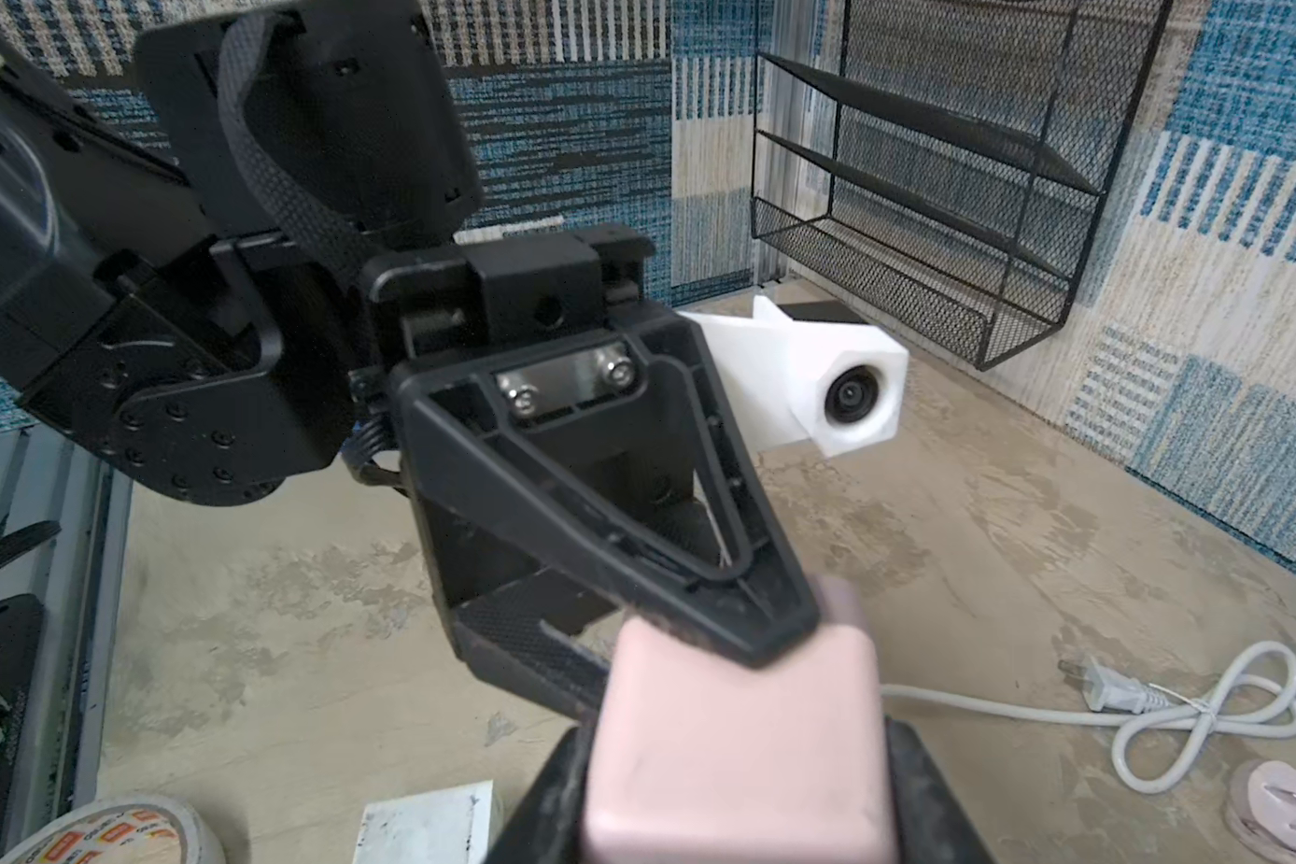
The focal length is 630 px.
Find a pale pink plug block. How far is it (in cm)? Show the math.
Position in the image: (739, 791)
Edges: (589, 769), (886, 769)
Span in pixels = 886 − 589 = 297 px
Actual span ≈ 3.9 cm
Distance from the camera = focal length × actual span / span in pixels = 630 × 3.9 / 297 = 8.3 cm
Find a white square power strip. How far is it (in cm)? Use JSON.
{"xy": [429, 834], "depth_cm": 27.5}
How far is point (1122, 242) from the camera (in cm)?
53.8
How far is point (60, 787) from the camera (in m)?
0.315
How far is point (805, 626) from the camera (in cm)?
9.7
